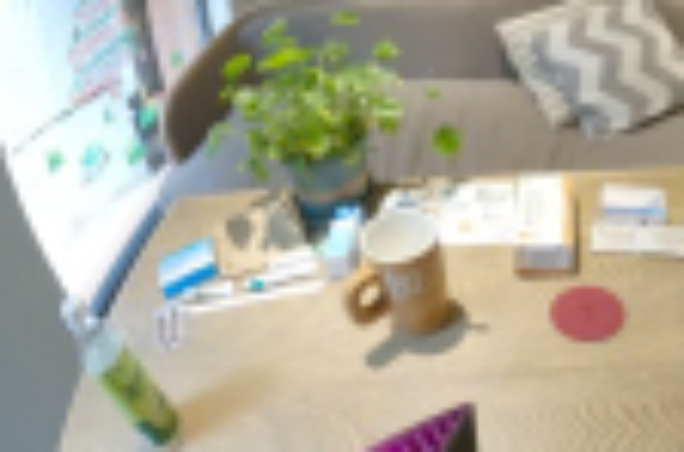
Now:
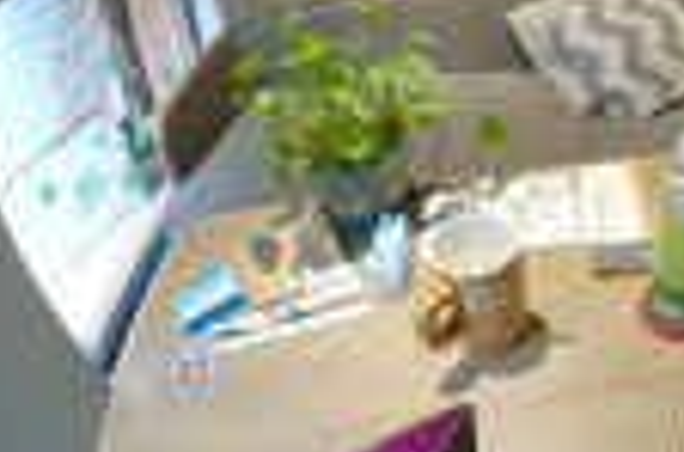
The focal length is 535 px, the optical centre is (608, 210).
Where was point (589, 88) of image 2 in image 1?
[566, 101]
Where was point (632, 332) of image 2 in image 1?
[540, 329]
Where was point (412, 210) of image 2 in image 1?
[368, 204]
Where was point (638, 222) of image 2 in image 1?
[559, 230]
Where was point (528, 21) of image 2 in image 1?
[515, 33]
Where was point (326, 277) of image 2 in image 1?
[288, 257]
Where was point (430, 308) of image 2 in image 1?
[356, 287]
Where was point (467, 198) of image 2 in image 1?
[421, 196]
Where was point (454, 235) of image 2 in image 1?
[386, 227]
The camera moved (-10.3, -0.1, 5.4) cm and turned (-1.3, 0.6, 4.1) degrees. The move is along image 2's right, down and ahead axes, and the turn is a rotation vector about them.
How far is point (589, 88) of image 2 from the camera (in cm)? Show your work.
In image 1: (566, 101)
Lens distortion: small
Corrected for the turn = (566, 101) rotated by (1.3, -0.6, -4.1) degrees = (552, 92)
Parallax in x = 552 - 589 = -37 px
Pixels from centre = 552 - 608 = -56 px
Depth = (focal length · move right - pixels from centre · move ahead) / parallax = (535 · (-10.3) - (-56) · 5.4) / (-37) = (-5510.5 - (-302.4)) / (-37) = -5208.1 / (-37) = 140.8 cm
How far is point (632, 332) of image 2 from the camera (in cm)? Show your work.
In image 1: (540, 329)
Lens distortion: small
Corrected for the turn = (540, 329) rotated by (1.3, -0.6, -4.1) degrees = (543, 321)
Parallax in x = 543 - 632 = -89 px
Pixels from centre = 543 - 608 = -65 px
Depth = (focal length · move right - pixels from centre · move ahead) / parallax = (535 · (-10.3) - (-65) · 5.4) / (-89) = (-5510.5 - (-351)) / (-89) = -5159.5 / (-89) = 58.0 cm
